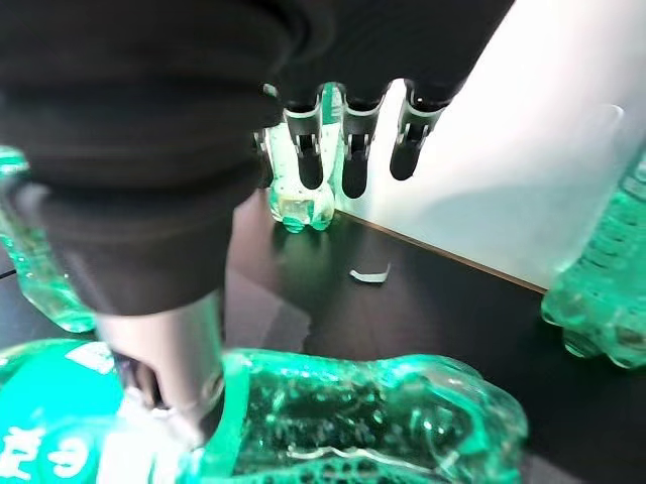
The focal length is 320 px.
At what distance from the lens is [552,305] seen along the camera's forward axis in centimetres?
22.4

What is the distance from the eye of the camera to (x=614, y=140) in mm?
187

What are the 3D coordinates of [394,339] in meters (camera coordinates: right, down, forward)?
(0.059, 0.056, 0.218)

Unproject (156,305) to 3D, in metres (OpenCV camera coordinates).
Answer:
(-0.028, 0.009, 0.060)

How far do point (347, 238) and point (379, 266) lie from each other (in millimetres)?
54

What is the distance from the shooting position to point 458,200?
266 mm

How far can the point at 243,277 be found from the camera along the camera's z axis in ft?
0.914

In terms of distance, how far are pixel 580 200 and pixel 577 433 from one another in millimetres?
143

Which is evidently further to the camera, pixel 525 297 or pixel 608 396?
pixel 525 297

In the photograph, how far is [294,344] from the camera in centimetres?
21.3

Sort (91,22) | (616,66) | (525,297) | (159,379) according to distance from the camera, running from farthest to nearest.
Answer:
(525,297) → (616,66) → (159,379) → (91,22)

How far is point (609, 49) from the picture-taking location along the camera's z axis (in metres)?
0.170

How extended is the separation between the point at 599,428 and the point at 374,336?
4.98 inches

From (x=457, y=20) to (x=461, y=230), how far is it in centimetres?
23.8

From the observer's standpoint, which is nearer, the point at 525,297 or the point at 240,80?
the point at 240,80

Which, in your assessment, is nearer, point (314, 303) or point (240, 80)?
point (240, 80)

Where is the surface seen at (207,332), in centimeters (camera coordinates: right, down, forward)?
(-2.2, 1.6, 7.0)

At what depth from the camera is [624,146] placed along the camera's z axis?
0.607 ft

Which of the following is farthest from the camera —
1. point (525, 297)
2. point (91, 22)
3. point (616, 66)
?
point (525, 297)

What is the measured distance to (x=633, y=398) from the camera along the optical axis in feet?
0.597

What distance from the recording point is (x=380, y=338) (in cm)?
21.9

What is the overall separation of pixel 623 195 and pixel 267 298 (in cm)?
22.9

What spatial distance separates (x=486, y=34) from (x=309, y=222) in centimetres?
26.0
